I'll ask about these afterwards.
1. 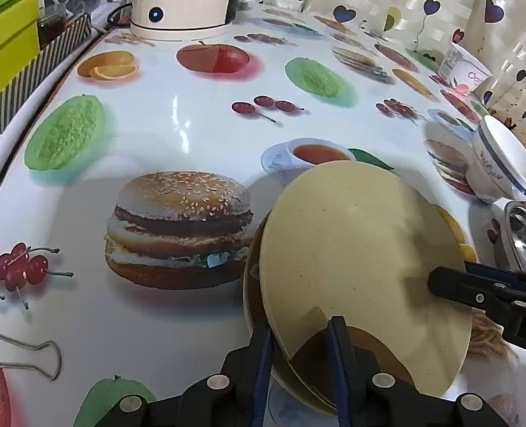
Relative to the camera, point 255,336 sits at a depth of 103 millimeters.
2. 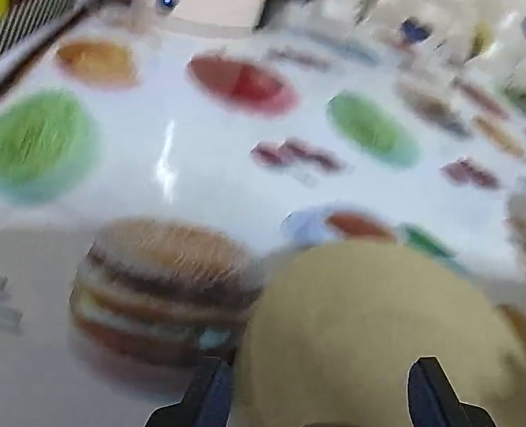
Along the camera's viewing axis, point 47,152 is 246 millimeters out.
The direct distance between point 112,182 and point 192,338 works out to 106 millimeters.
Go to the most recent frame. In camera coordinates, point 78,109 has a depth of 280 millimeters.
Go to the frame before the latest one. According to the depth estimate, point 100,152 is 194 millimeters from the camera.
